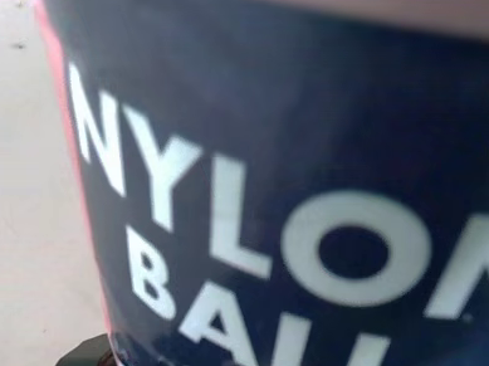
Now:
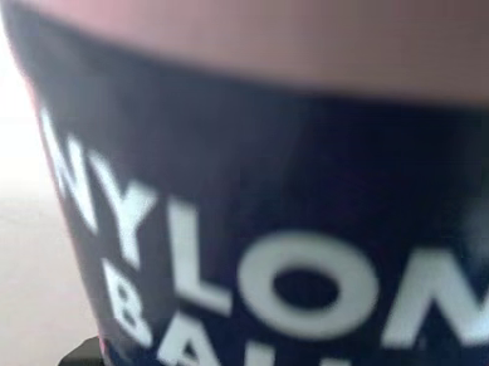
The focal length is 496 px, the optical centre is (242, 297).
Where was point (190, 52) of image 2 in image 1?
out of view
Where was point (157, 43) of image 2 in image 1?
out of view
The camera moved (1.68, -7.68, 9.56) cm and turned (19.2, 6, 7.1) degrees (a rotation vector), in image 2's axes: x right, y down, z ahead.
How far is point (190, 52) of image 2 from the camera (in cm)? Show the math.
Same point in image 1: out of view, so can't triangulate
Depth by eye ≈ 3.6 cm
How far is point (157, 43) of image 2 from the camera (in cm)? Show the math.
Same point in image 1: out of view, so can't triangulate
Depth by eye ≈ 3.6 cm
